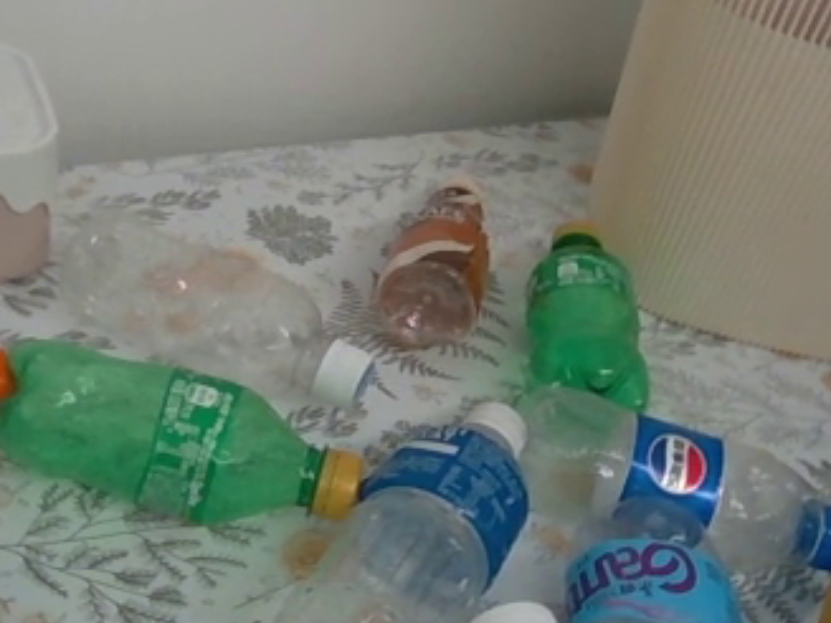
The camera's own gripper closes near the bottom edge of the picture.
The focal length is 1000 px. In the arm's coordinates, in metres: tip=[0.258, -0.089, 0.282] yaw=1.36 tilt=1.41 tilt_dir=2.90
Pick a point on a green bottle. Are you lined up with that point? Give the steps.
Green bottle: at (165, 434)
Spot straight below the gripper: below the picture
Gap right in the picture ≈ -0.034 m
Gap up in the picture ≈ 0.234 m
Picture right, in the arm's axes = (cos(yaw), sin(yaw)) = (cos(1.36), sin(1.36)) = (0.209, 0.978)
Picture up, in the arm's axes = (-sin(yaw), cos(yaw)) = (-0.978, 0.209)
Move = gap right × picture right + gap up × picture up = -0.034 × (0.209, 0.978) + 0.234 × (-0.978, 0.209) = (-0.236, 0.016) m
New position = tip + move = (0.258, -0.089) + (-0.236, 0.016) = (0.022, -0.073) m
Length of the move = √((-0.236)² + 0.016²) = 0.237 m
Lined up (within 0.02 m)? 0.237 ≥ 0.02, so no
